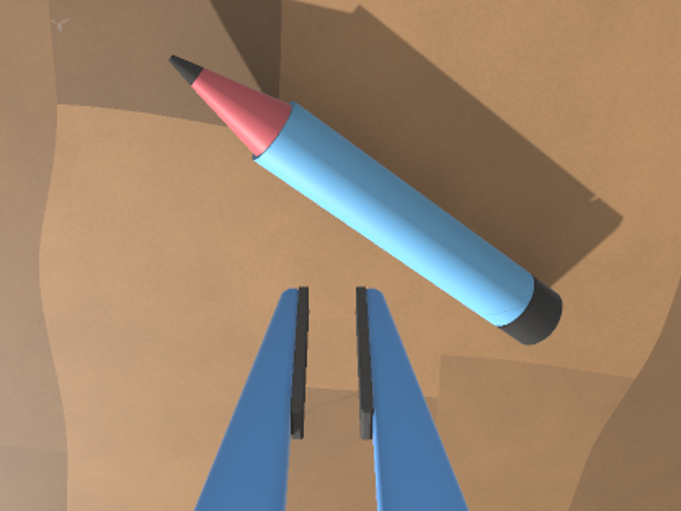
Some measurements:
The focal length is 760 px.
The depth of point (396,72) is 15.1 centimeters.
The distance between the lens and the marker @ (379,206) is 15.2 centimeters.
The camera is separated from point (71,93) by 15.1 centimeters.
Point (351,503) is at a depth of 21.7 centimeters.
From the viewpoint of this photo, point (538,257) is 17.6 centimeters away.
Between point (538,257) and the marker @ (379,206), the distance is 4.6 centimeters.
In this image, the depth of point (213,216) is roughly 16.7 centimeters.
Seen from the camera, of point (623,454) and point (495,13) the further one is point (623,454).
